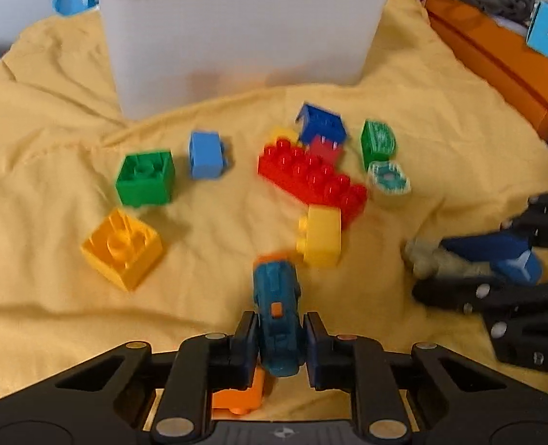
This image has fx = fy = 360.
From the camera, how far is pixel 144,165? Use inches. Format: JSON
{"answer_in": 8.0}
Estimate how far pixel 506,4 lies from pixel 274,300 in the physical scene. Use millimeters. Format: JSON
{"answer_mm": 492}
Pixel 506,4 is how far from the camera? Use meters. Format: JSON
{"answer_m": 0.341}
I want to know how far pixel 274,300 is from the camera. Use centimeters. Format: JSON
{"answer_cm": 14.1}
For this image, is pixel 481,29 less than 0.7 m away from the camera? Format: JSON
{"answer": true}
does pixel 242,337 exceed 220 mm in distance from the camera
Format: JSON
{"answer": false}
